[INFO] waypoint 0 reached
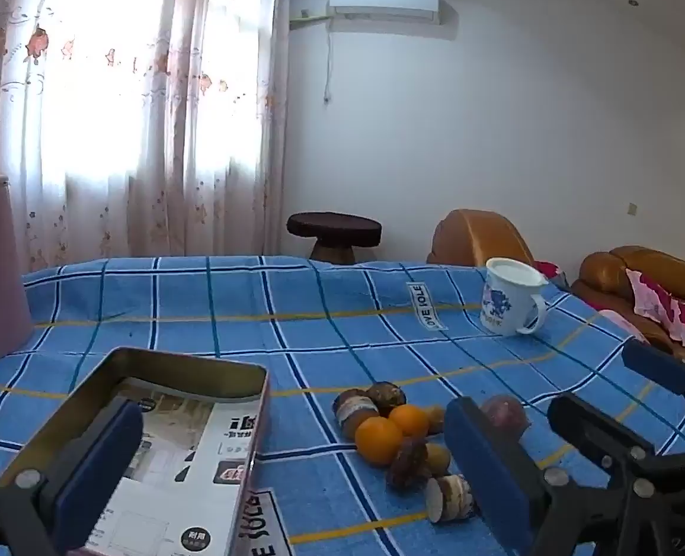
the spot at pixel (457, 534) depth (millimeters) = 193
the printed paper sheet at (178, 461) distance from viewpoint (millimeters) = 225
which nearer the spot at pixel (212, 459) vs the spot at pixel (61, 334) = spot at pixel (212, 459)
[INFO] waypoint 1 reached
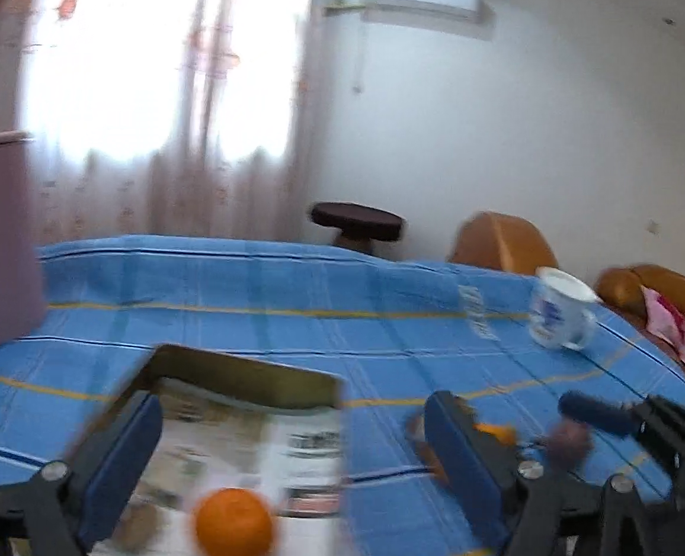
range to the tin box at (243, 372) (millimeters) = 257
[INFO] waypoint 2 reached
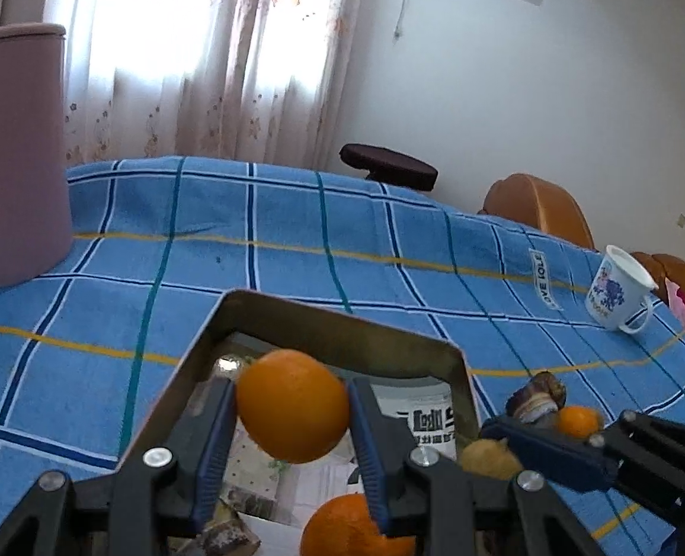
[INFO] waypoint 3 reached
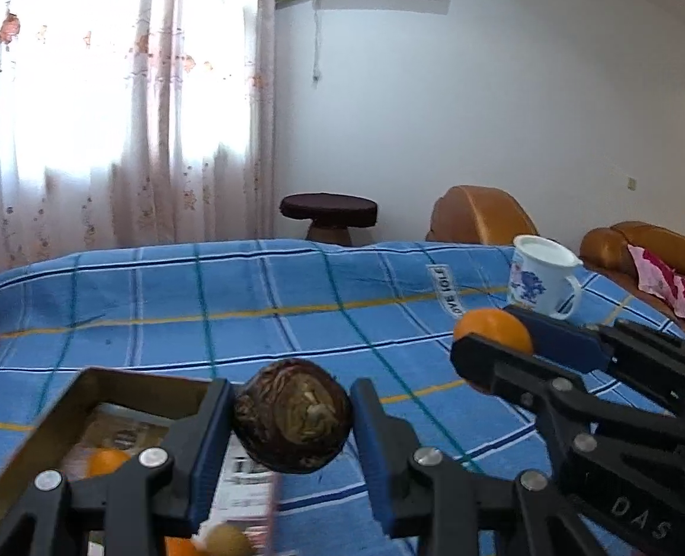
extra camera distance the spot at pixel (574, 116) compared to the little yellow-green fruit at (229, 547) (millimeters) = 1969
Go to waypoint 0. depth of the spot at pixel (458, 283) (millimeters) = 597
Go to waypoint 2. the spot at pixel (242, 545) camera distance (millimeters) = 98
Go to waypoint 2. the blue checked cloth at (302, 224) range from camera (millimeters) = 371
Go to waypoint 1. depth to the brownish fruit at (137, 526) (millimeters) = 133
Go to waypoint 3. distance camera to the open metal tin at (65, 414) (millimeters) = 175
